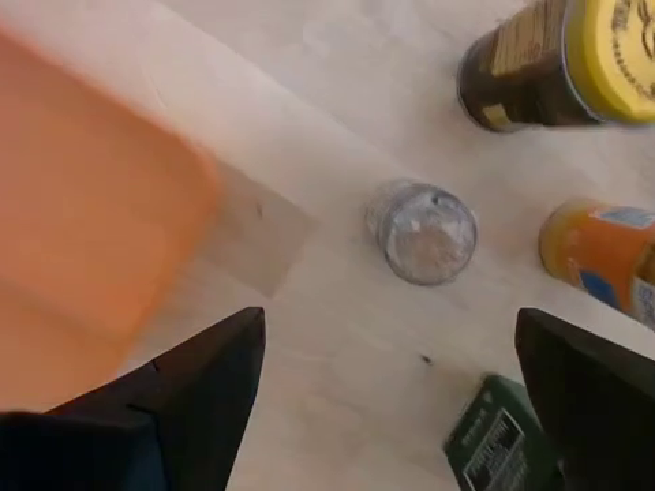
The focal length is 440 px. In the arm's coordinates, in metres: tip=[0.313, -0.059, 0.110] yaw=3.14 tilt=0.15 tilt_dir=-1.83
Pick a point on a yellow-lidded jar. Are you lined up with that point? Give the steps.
Yellow-lidded jar: at (606, 62)
Spot straight below the gripper: (362, 232)
Error right in the image: about 0.056 m
Error up in the image: about 0.064 m
Image right, in the arm's axes = (cos(yaw), sin(yaw)) = (cos(3.14), sin(3.14)) = (-1.000, 0.002)
Image up, in the arm's axes = (-sin(yaw), cos(yaw)) = (-0.002, -1.000)
Move = error right * image right + error up * image up = 0.056 * (-1.000, 0.002) + 0.064 * (-0.002, -1.000) = (-0.056, -0.064) m
New position = tip + move = (0.313, -0.059) + (-0.056, -0.064) = (0.257, -0.123) m
Distance to move = sqrt((-0.056)^2 + (-0.064)^2) = 0.085 m
Lined up (within 0.02 m)? 0.085 >= 0.02, so no
